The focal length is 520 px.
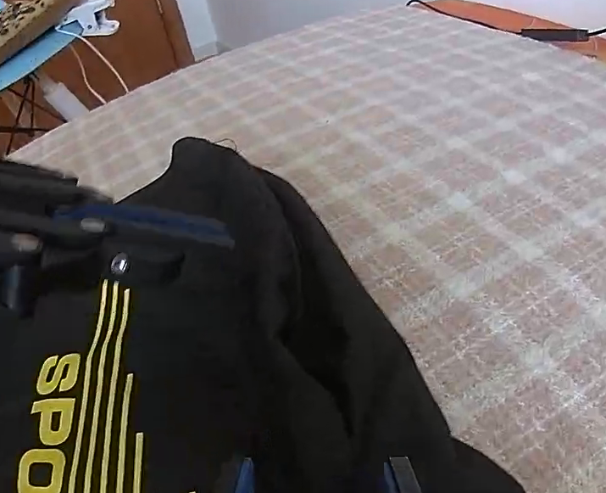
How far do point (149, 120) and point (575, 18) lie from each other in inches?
17.66

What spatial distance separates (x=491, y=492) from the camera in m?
0.131

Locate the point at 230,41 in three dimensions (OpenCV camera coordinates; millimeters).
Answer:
(-232, -677, 1606)

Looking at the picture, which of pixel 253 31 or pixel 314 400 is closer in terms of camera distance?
pixel 314 400

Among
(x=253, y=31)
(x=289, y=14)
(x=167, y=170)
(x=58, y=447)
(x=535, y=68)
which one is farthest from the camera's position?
(x=253, y=31)

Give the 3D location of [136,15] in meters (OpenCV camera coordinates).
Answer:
(-0.533, -0.767, 1.523)

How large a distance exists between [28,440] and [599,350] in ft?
0.761

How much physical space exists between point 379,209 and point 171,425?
14.6 centimetres

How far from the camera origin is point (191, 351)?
0.202 metres

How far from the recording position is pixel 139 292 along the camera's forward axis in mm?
237

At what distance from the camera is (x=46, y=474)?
170 millimetres

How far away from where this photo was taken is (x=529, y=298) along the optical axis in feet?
0.646

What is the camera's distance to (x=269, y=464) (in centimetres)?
15.5

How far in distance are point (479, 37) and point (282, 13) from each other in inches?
32.29

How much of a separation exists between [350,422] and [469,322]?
68mm

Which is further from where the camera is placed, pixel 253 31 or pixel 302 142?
pixel 253 31

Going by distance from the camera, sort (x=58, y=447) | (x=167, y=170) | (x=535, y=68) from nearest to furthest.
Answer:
1. (x=58, y=447)
2. (x=167, y=170)
3. (x=535, y=68)

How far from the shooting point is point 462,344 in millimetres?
187

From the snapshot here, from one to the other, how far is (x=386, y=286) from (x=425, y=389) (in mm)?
61

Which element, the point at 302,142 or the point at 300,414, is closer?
the point at 300,414

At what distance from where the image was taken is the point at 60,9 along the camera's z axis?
2.300 ft

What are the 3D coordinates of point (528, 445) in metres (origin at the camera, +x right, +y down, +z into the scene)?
(0.074, 0.063, 0.150)

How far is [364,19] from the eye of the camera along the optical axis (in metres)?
0.569
